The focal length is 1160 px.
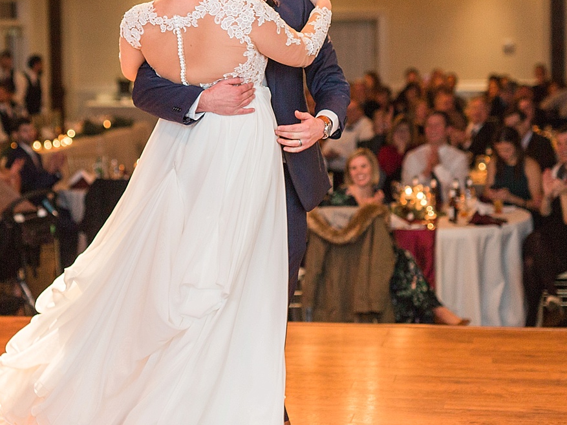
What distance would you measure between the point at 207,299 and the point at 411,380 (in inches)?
58.8

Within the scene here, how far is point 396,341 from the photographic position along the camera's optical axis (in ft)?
16.0

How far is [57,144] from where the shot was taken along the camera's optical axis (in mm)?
10424

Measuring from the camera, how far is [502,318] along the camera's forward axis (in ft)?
20.7

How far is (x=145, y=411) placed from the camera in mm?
3062

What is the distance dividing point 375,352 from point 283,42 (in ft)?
6.51

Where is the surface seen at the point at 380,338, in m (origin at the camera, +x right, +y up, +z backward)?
(0.40, -0.53, -4.90)

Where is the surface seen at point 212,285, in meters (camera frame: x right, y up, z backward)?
(-0.19, -0.19, -3.04)

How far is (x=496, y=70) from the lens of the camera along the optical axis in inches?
659

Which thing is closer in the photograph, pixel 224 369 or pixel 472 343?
pixel 224 369

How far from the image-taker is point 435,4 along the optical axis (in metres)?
16.9

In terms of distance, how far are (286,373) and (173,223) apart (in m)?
1.34

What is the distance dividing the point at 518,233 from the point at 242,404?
144 inches

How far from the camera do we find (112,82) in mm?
17607

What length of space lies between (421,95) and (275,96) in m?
9.52

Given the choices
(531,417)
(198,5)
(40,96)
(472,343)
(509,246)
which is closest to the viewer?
(198,5)

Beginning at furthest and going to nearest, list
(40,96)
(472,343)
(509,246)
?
(40,96)
(509,246)
(472,343)

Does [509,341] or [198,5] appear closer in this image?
[198,5]

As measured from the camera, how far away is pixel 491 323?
6.20 meters

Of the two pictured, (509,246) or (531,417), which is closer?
(531,417)

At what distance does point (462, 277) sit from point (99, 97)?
37.0 ft

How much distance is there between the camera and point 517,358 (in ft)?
15.1

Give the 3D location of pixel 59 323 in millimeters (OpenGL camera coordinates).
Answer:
(-629, -313, -3229)
